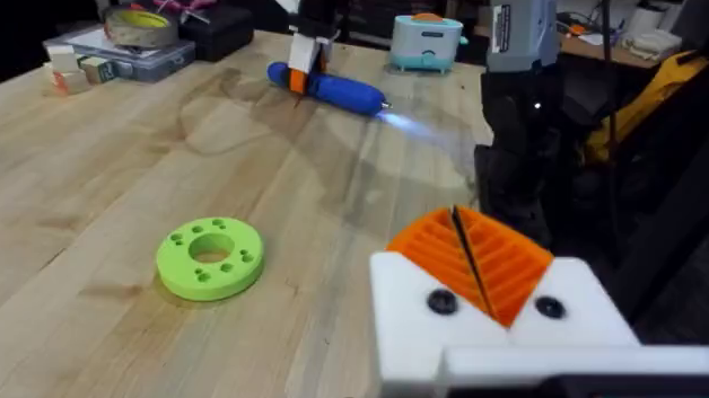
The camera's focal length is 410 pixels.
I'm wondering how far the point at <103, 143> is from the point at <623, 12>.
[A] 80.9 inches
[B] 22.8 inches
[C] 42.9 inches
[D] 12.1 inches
A
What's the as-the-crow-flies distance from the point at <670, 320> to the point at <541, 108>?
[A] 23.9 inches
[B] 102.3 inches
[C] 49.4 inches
C
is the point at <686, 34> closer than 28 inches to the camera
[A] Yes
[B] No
B
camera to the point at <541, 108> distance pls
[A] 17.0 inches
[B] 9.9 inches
A
